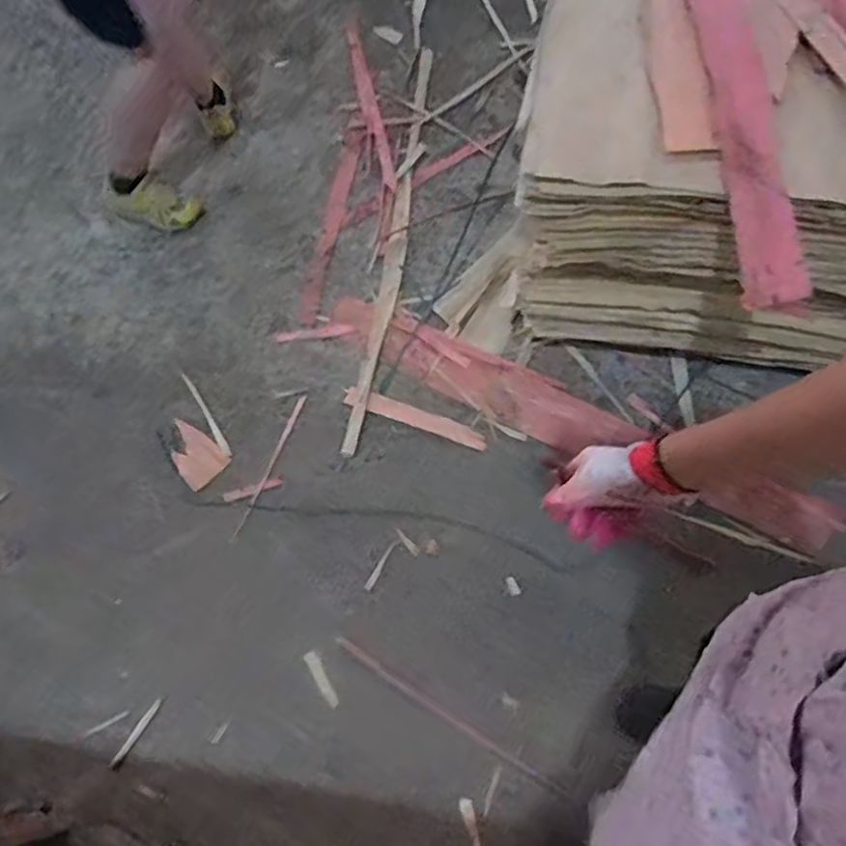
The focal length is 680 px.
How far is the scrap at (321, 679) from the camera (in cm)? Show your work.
Opposite edges: (308, 651), (335, 708)
True span ~ 12.8 cm
Span in the image = sqrt((335 - 308)**2 + (708 - 651)**2) = 63 px
Depth = focal length * true span / span in the image = 680 * 12.8 / 63 = 138.2 cm
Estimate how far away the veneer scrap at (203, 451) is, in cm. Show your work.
Opposite edges: (174, 420), (226, 467)
True span ~ 16.3 cm
Span in the image = sqrt((226 - 174)**2 + (467 - 420)**2) = 70 px
Depth = focal length * true span / span in the image = 680 * 16.3 / 70 = 158.3 cm
